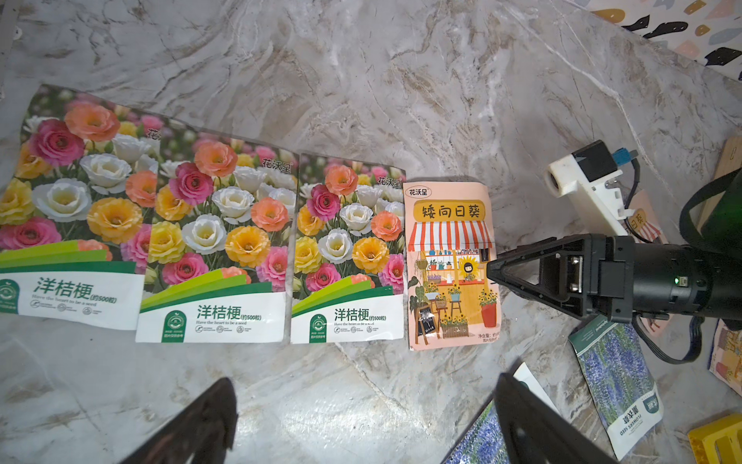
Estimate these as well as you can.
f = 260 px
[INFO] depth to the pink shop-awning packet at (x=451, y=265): 296 millimeters
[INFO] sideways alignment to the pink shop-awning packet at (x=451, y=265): 97 millimeters right
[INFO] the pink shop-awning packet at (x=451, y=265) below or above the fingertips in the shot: above
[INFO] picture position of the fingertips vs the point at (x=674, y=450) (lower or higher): higher
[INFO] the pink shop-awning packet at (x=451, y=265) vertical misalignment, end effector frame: 68 millimeters down
